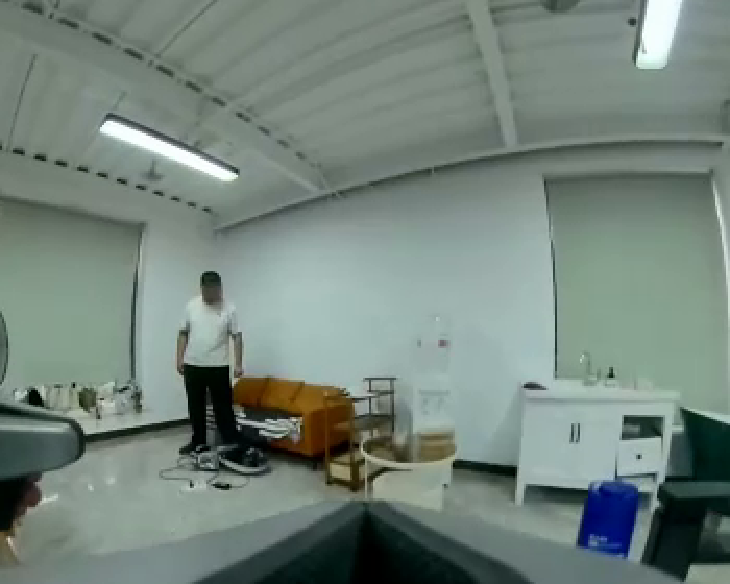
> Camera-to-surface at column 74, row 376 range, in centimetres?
291
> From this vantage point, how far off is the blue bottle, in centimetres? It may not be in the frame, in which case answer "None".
22
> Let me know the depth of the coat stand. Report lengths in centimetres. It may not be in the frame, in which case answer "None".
None
